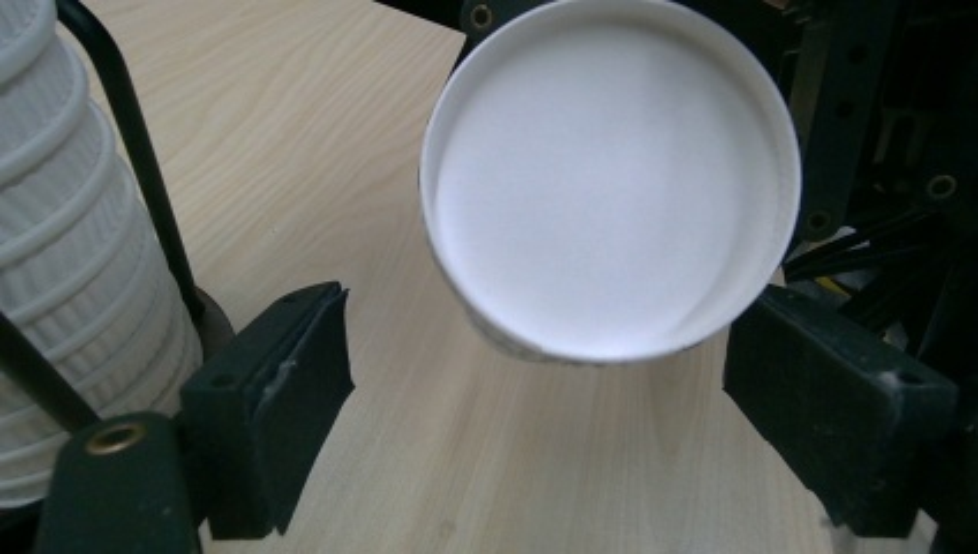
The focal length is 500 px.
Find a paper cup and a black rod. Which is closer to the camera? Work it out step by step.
Paper cup: pixel (612, 176), depth ≈ 8.2 cm
Black rod: pixel (102, 54), depth ≈ 11.9 cm
Comparison: 8.2 < 11.9
Closer to the camera: paper cup
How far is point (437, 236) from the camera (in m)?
0.081
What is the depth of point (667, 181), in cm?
8.2
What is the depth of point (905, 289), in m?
1.148
